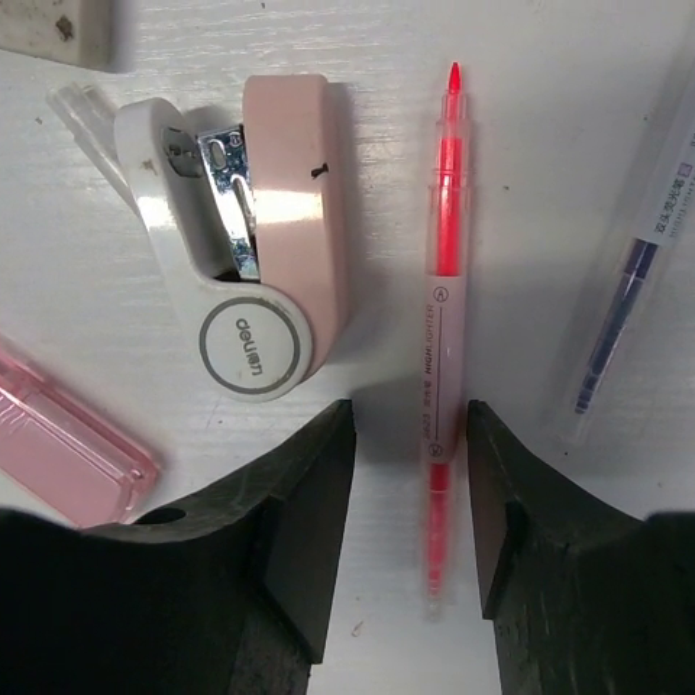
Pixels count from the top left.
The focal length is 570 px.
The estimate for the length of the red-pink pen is 0.146 metres.
